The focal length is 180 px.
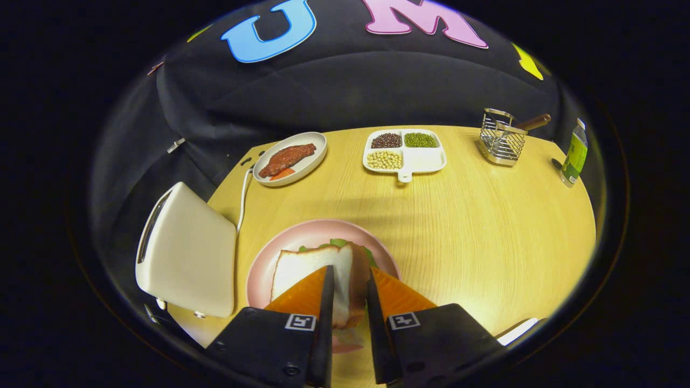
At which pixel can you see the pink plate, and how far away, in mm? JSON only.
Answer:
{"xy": [269, 258], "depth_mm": 208}

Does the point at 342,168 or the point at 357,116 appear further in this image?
the point at 357,116

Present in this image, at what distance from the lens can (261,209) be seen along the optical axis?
0.31m

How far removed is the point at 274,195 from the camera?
33.2 centimetres

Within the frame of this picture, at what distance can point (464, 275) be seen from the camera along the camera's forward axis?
0.16 metres

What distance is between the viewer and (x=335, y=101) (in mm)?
408

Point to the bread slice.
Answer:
[301, 267]

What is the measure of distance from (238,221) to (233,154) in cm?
54.8

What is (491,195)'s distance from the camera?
0.22 metres

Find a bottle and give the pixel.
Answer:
(574, 153)

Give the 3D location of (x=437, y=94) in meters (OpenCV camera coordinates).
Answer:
(0.223, -0.310, 0.326)

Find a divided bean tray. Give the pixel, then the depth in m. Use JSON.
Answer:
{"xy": [404, 151], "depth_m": 0.307}

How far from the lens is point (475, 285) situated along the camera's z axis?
0.489 feet

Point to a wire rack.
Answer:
(502, 141)

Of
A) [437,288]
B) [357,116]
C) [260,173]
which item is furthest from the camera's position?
[357,116]

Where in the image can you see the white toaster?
[186,253]

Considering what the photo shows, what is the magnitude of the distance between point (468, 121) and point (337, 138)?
37.7 cm

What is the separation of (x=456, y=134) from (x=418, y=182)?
20.8 cm

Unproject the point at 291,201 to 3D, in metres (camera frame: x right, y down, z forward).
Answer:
(-0.105, 0.001, 0.309)

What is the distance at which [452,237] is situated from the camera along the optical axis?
0.20m

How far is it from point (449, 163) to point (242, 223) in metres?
0.41

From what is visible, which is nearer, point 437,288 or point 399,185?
point 437,288

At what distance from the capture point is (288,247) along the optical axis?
220 millimetres
